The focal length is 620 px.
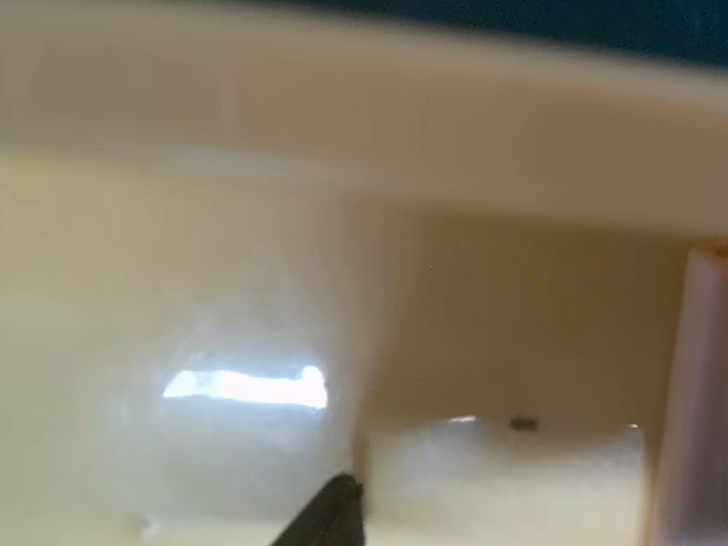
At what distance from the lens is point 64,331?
112 mm

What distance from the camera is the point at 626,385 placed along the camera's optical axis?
9.7 centimetres

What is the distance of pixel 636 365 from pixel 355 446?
1.85 inches

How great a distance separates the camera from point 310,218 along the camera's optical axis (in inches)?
3.86

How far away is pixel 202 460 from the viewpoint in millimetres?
117

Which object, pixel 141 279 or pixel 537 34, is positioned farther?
pixel 141 279

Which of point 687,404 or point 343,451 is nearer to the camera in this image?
point 687,404

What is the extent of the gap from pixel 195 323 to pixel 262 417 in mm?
17

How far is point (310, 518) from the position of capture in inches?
3.93

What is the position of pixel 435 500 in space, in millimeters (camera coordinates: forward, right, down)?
(112, 13, 35)

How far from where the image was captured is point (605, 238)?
3.52 inches

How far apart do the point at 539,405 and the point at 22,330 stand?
0.256 feet

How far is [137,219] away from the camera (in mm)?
103

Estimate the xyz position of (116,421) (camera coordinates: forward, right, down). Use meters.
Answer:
(0.117, -0.036, 0.020)

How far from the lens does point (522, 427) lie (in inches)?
4.07

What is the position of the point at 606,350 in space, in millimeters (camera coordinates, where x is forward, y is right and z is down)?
(96, 38, 12)

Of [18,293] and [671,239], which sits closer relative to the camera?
[671,239]

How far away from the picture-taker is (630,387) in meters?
0.097

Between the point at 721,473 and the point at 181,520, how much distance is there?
8.7 cm

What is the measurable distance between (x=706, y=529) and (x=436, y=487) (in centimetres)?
4.4

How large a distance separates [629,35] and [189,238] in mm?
70
